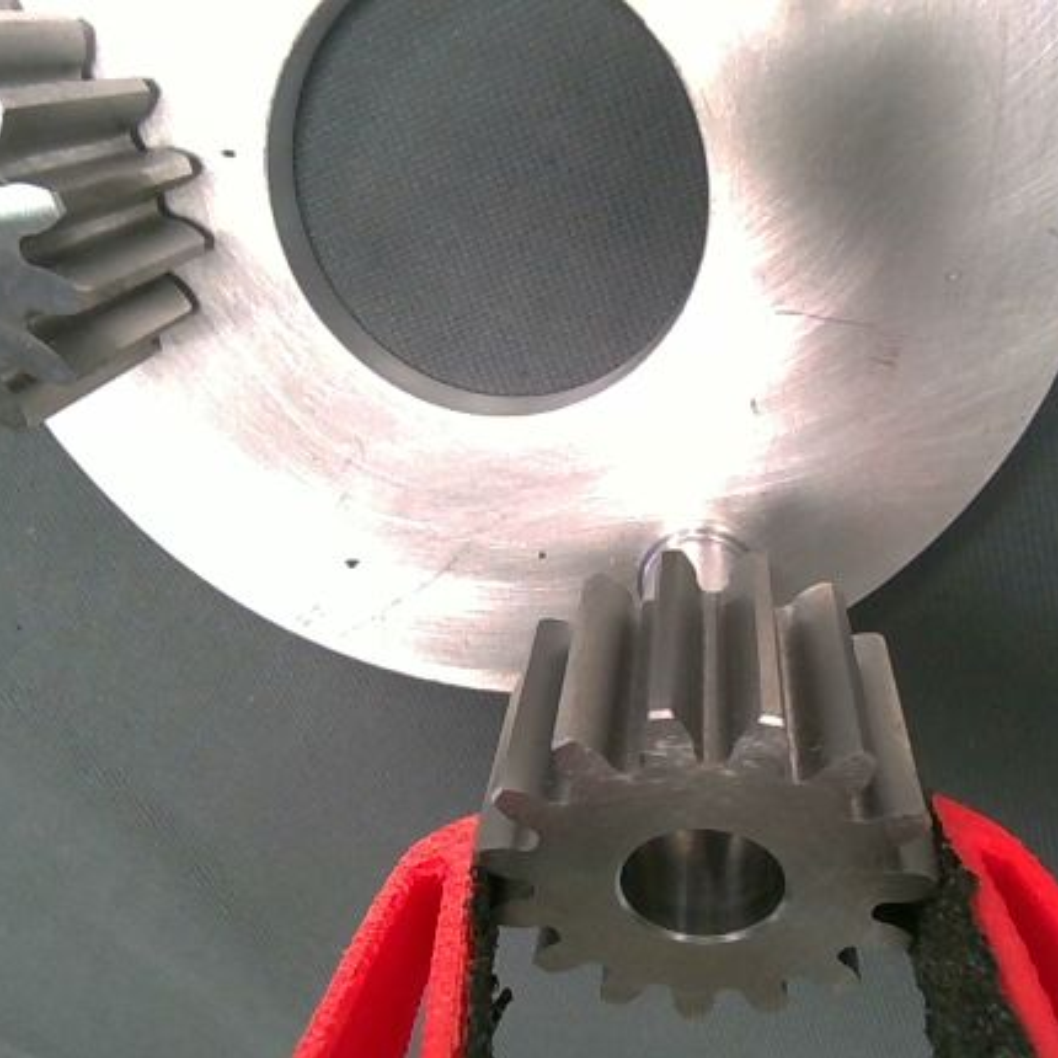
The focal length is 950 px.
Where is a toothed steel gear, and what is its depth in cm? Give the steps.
Pixel: (702, 823)
Edge pixels: (480, 842), (904, 732)
Apparent size = √((904 − 480)² + (842 − 732)²) = 438 px
Actual size ≈ 3.8 cm
Distance from the camera = focal length × actual size / apparent size = 950 × 3.8 / 438 = 8.2 cm
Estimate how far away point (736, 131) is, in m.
0.103
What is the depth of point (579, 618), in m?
0.090
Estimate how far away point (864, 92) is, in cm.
10.0
